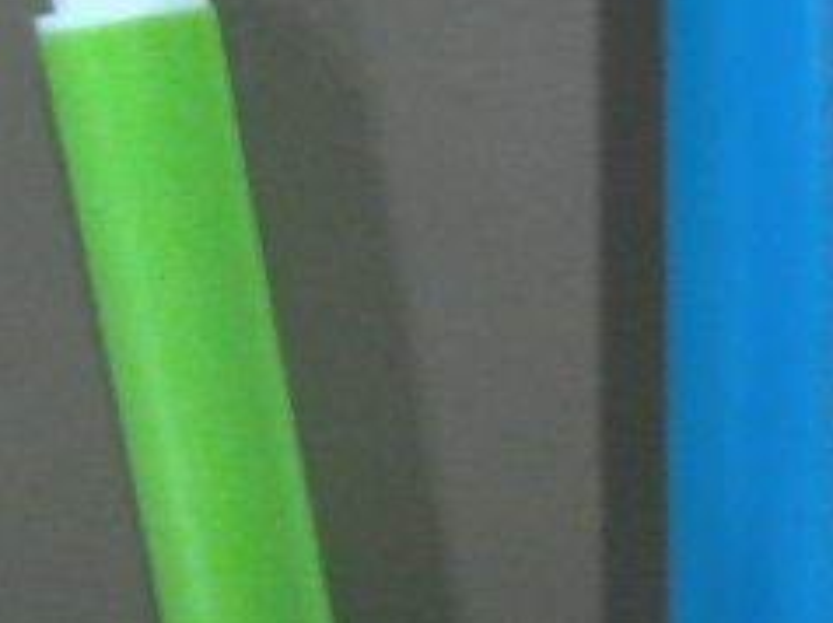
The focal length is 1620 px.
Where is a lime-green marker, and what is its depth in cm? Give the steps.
Location: (127, 40)
Opposite edges: (130, 460), (291, 426)
Apparent size = √((291 - 130)² + (460 - 426)²) = 165 px
Actual size ≈ 1.5 cm
Depth = focal length × actual size / apparent size = 1620 × 1.5 / 165 = 14.7 cm
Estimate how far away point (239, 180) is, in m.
0.15
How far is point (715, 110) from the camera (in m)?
0.13
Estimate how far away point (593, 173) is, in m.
0.16
